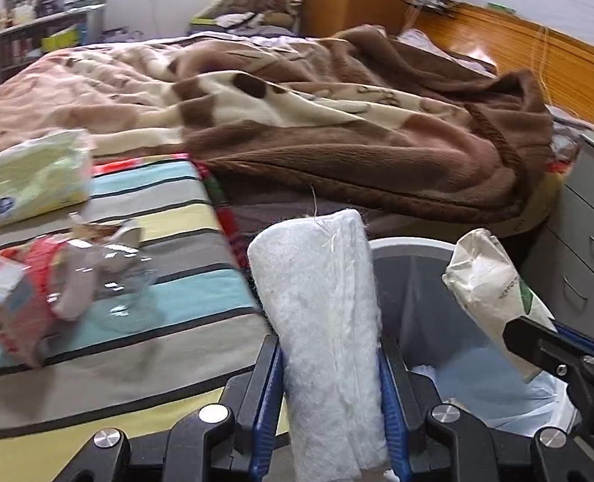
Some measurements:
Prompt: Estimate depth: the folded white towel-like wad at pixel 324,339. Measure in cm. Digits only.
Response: 10.6

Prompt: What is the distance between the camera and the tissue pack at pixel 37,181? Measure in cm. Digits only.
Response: 31.8

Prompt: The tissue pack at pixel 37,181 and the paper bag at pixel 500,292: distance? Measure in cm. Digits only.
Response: 43.0

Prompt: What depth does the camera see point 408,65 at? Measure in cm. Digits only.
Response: 96.5

